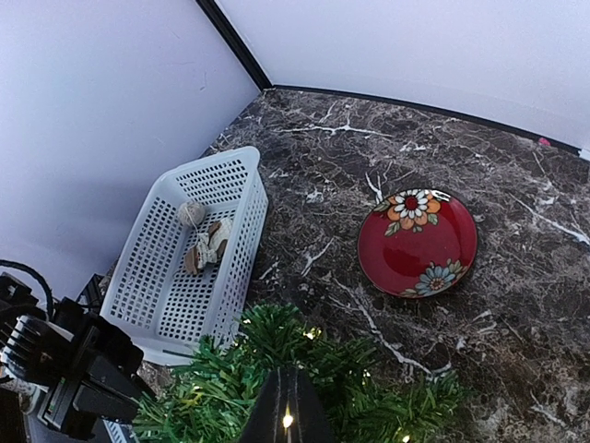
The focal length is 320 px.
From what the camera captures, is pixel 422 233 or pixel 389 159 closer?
pixel 422 233

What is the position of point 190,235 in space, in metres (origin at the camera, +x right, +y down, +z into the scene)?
(-0.192, 0.027, 0.612)

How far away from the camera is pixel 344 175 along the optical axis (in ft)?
1.687

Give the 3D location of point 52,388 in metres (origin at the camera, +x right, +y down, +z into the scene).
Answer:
(-0.171, 0.121, 0.165)

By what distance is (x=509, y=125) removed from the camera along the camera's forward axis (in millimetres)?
420

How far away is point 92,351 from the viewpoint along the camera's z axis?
7.51 inches

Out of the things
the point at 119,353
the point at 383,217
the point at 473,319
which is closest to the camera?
the point at 119,353

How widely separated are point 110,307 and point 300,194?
38.3 cm

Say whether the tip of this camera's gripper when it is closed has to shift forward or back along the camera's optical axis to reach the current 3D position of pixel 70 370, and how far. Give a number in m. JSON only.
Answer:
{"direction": "forward", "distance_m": 0.079}

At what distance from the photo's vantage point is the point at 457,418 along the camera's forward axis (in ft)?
0.828

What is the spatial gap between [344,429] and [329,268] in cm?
30.0

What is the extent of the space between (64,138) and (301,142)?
0.544 metres

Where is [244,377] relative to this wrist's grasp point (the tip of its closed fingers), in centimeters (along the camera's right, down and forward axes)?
(-2.0, 2.0, 4.2)

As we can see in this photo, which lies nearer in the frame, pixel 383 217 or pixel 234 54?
pixel 383 217

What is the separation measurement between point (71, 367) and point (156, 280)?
387 millimetres

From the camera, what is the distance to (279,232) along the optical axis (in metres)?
0.514

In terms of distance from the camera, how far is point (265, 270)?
484 millimetres

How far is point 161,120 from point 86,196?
0.270 m

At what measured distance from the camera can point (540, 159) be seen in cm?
34.8

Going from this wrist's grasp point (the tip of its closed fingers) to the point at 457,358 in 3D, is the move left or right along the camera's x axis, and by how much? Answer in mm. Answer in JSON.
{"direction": "right", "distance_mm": 186}

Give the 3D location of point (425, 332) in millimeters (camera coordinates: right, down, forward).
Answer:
(159, 126, 323)

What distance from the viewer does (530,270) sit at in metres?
0.292

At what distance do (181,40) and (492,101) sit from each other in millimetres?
708

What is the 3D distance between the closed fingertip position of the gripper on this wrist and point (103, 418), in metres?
0.171

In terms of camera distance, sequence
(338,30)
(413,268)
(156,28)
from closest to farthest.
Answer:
(413,268) < (338,30) < (156,28)

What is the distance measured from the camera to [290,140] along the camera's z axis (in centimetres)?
63.5

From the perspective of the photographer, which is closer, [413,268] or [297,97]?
[413,268]
